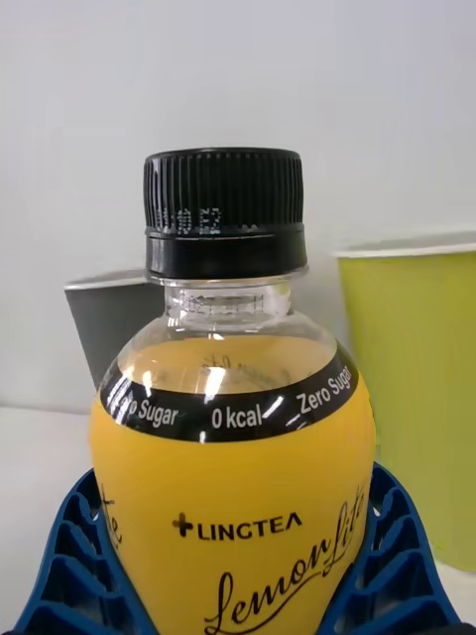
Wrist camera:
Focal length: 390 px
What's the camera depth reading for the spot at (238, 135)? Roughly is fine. 0.42 m
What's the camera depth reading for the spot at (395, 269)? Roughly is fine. 0.23 m
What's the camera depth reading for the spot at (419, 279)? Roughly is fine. 0.22 m
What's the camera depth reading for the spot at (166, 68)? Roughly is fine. 0.42 m
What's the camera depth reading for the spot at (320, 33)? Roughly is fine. 0.36 m
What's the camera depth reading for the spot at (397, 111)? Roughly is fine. 0.36 m
